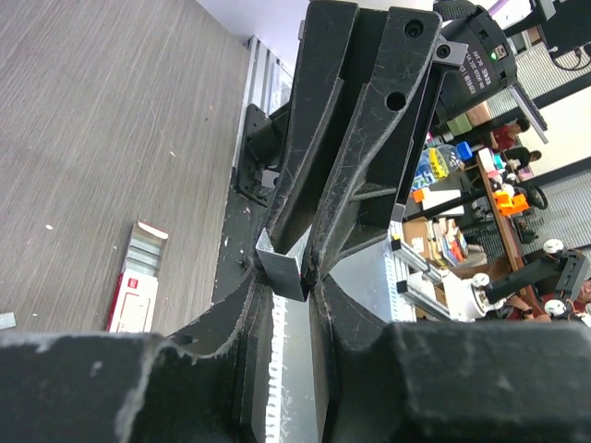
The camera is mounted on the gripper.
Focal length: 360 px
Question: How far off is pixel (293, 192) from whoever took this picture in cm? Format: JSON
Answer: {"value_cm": 12.9}

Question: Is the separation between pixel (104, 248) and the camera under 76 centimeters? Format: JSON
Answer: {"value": true}

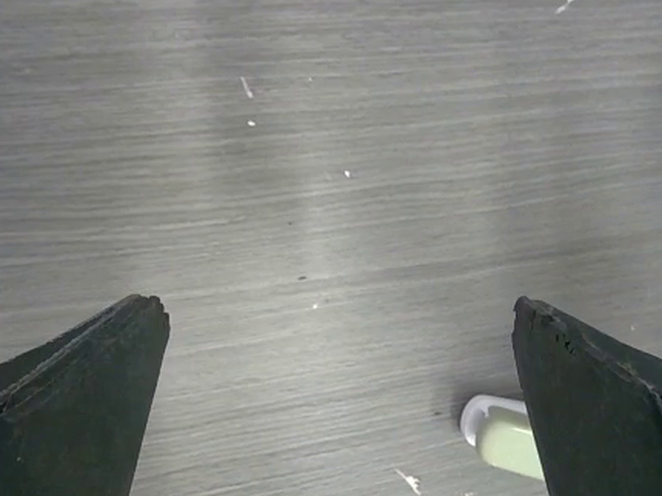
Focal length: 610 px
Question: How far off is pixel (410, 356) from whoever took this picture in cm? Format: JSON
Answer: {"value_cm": 34.5}

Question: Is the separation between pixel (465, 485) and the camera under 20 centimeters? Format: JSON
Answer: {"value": false}

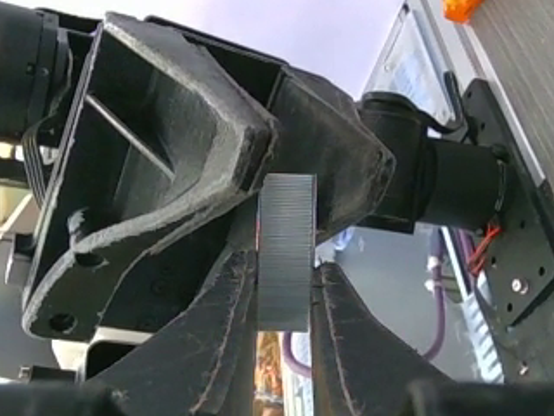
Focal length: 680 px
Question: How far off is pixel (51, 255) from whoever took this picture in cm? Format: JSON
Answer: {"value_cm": 20.8}

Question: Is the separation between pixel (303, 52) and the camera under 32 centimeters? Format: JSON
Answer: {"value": false}

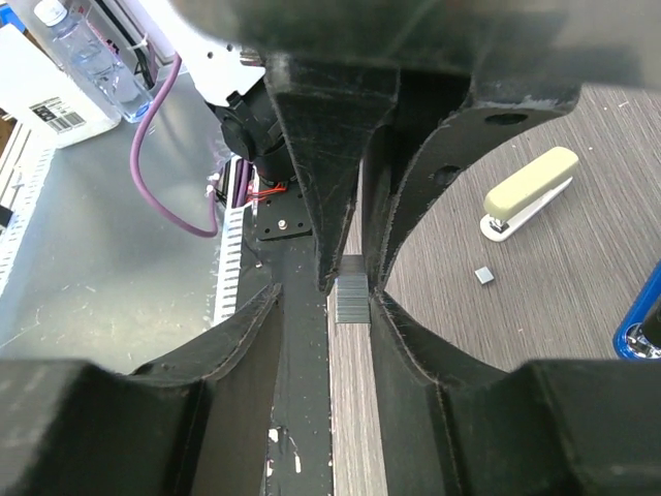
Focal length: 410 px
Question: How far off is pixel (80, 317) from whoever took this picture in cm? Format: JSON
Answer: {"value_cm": 48.8}

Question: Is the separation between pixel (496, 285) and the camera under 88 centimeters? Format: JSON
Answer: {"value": true}

